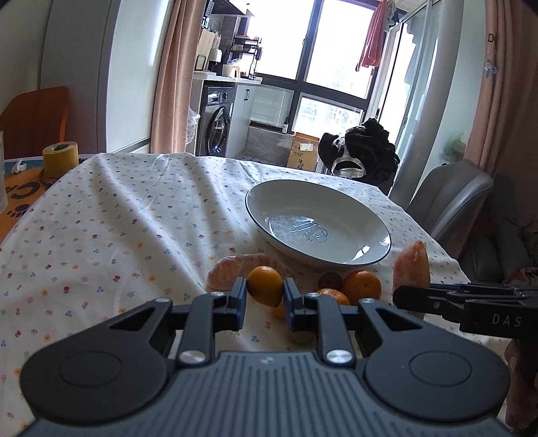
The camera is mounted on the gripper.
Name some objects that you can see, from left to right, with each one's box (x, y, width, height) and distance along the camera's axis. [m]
- pink curtain: [151, 0, 54, 153]; 1.077 m
- black washing machine: [195, 85, 41, 72]; 1.706 m
- white bowl: [245, 180, 146, 89]; 0.366 m
- cardboard box: [287, 132, 33, 40]; 2.482 m
- brown round fruit: [318, 272, 24, 18]; 0.254 m
- black bag: [318, 118, 82, 77]; 1.177 m
- red towel: [355, 0, 32, 72]; 1.586 m
- gray chair: [406, 161, 87, 97]; 0.965 m

